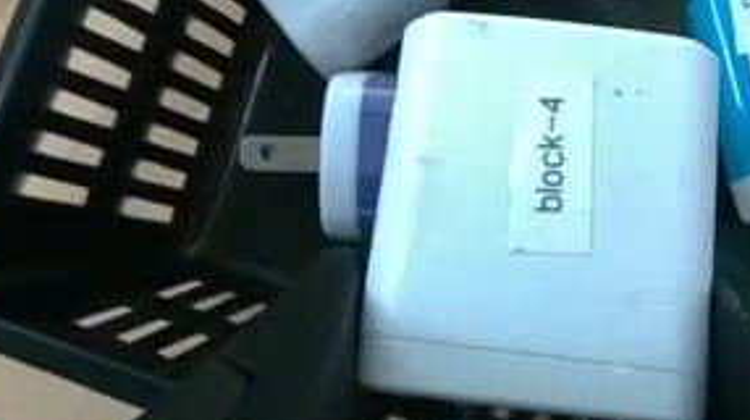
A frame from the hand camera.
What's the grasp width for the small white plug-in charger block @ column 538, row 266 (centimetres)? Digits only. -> 3.6
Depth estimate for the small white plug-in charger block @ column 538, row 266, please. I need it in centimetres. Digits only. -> 8.9
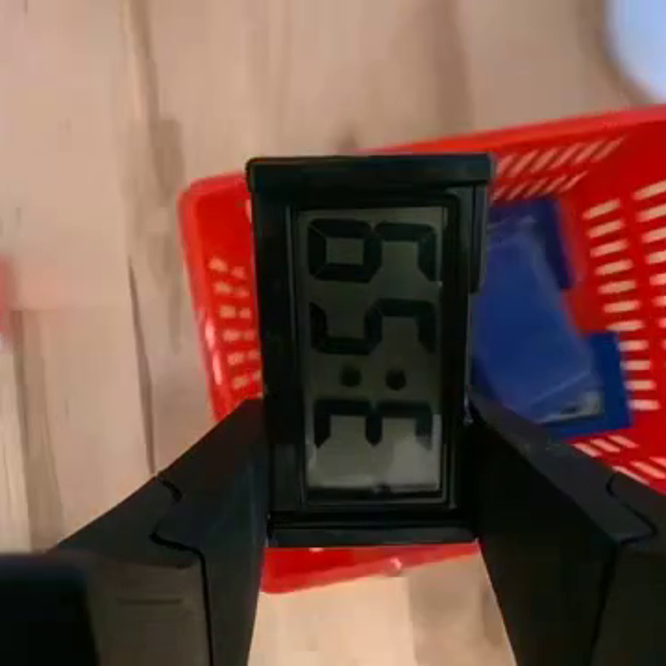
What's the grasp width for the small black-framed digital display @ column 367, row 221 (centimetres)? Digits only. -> 3.2
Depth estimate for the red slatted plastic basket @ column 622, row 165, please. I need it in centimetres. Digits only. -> 19.4
